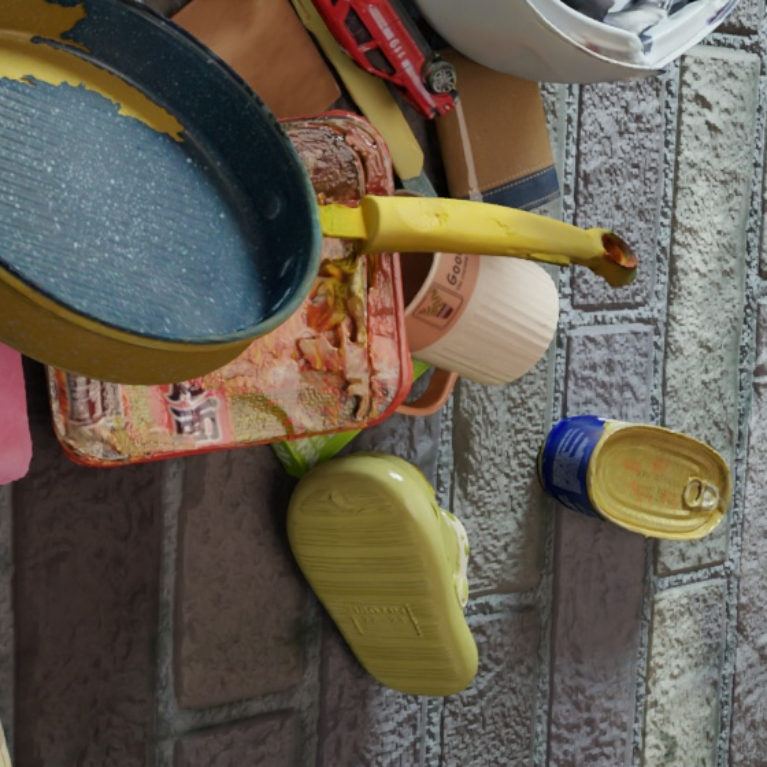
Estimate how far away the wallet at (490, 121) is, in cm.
78.5
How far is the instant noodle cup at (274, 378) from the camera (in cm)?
64.4
